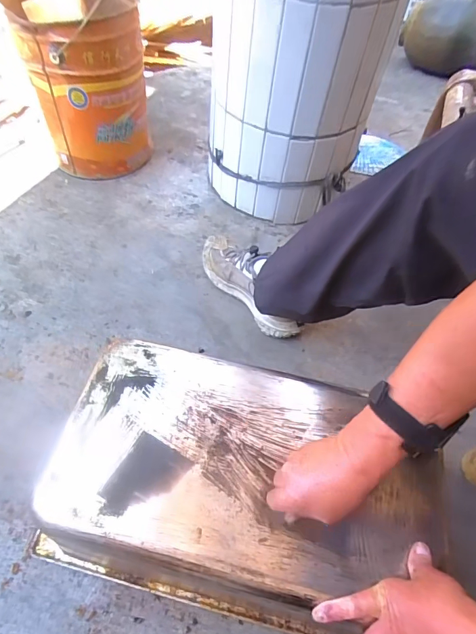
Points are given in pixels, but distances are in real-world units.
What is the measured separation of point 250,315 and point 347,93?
46.2 cm

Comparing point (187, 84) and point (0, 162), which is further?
point (0, 162)

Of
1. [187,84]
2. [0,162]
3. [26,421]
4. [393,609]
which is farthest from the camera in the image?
[0,162]

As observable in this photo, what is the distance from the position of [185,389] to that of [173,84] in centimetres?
128.1

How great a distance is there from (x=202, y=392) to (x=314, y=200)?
0.613 meters

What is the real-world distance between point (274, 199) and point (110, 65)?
482 mm

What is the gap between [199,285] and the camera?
88.7cm

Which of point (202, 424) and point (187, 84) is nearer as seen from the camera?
point (202, 424)

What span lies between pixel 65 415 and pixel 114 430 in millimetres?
235

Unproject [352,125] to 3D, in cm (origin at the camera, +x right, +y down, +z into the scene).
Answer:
(23.3, -38.8, 86.7)

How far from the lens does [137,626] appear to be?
1.582 feet

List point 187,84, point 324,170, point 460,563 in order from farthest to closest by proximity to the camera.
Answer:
point 187,84
point 324,170
point 460,563

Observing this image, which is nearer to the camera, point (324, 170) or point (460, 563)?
point (460, 563)

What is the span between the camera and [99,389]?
528mm

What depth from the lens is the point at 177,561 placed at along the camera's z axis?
0.409 meters

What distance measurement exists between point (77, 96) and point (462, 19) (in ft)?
5.231

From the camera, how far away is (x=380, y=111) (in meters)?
1.327

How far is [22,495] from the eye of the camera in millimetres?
577

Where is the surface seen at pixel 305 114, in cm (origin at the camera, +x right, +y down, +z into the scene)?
(13.0, -39.2, 82.7)

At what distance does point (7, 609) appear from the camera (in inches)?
18.75

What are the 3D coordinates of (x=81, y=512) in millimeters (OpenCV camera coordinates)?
(-184, 231, 423)

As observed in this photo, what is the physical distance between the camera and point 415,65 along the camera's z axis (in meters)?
1.920

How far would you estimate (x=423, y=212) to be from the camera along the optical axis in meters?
0.435
